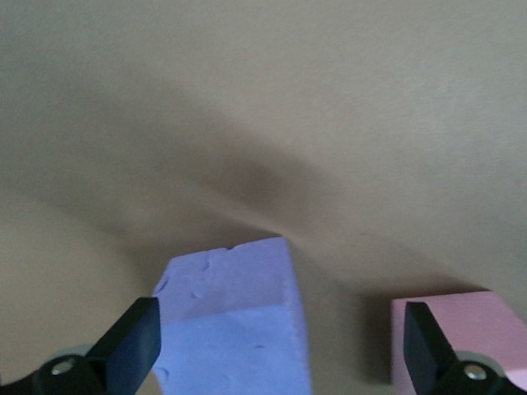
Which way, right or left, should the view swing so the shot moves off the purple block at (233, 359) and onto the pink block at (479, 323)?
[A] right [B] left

A

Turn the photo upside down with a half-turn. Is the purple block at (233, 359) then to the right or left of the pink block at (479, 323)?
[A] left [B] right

B

